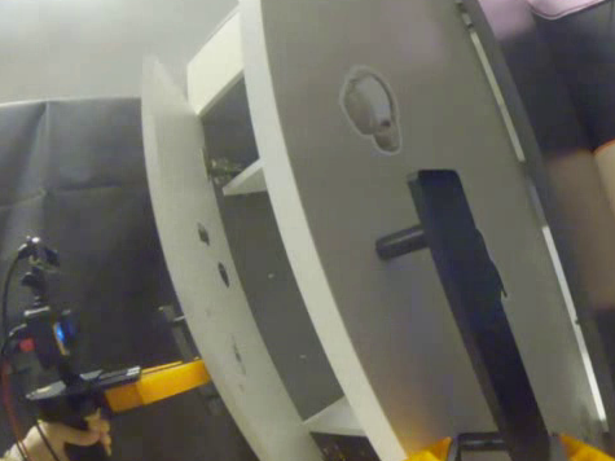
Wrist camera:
the point at 513,402 distance to camera (m) = 0.12
the point at 477,292 distance to camera (m) = 0.13
the point at 346,356 distance to camera (m) = 0.13
